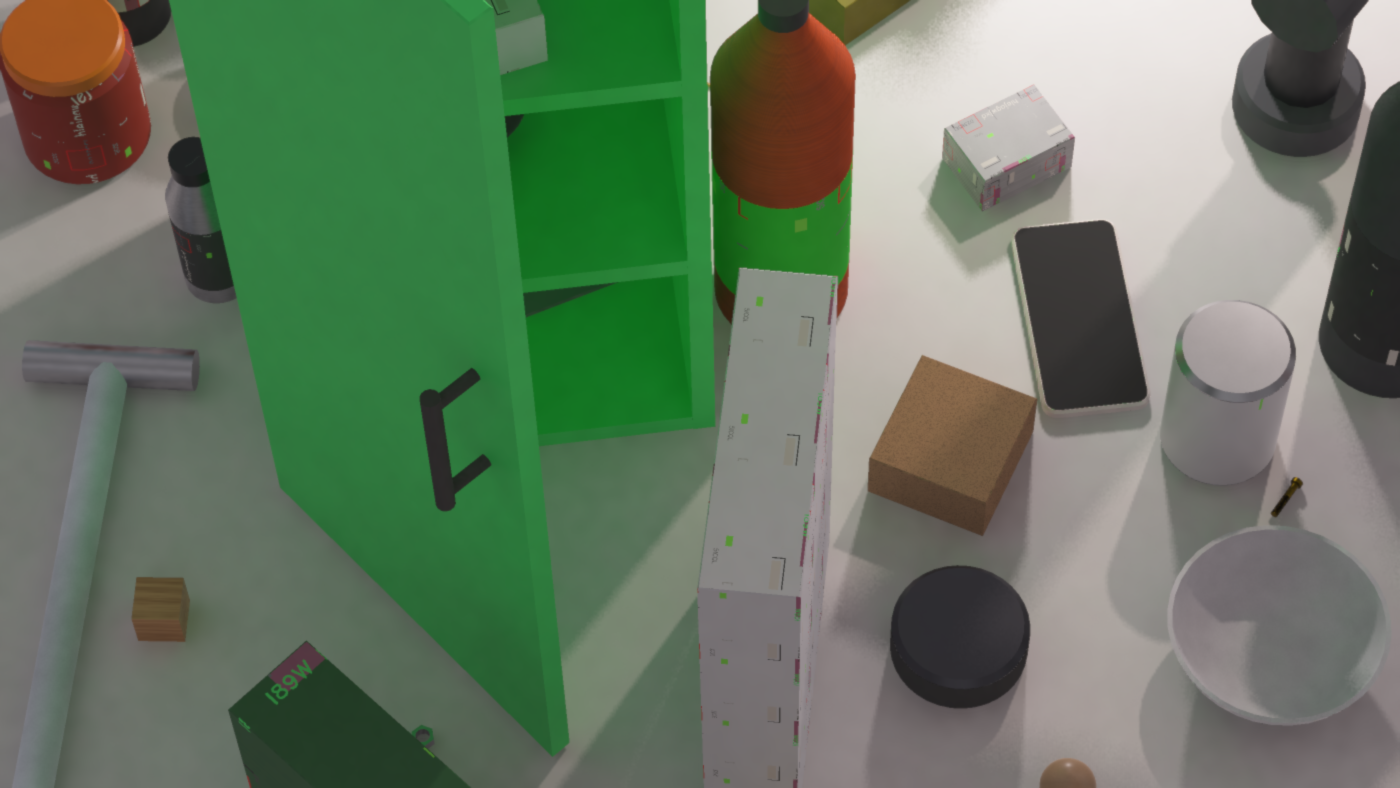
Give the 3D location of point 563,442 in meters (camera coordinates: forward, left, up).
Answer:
(2.343, 0.087, -0.031)

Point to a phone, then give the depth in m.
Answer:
[1080, 318], 2.377 m

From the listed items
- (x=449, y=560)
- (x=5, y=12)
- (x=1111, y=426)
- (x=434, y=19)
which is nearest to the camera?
(x=434, y=19)

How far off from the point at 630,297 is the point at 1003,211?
258 mm

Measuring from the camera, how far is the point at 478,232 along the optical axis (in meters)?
1.752

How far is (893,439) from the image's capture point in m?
2.293

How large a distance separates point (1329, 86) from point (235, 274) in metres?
0.760

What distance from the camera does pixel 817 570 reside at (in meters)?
2.141

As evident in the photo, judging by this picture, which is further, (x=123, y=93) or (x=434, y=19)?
(x=123, y=93)

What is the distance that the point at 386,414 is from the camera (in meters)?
2.051

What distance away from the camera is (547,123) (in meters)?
2.235

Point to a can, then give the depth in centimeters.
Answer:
[1227, 392], 222.8 centimeters

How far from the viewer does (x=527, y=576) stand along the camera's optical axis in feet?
6.679

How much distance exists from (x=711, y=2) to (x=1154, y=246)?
0.356 m

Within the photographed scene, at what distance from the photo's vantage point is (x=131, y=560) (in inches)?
90.72

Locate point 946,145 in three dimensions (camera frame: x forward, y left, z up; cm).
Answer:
(243.5, -16.4, 16.5)

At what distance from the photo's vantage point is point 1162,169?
8.029 ft

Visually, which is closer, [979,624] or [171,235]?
[979,624]

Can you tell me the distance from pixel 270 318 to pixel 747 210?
1.056ft
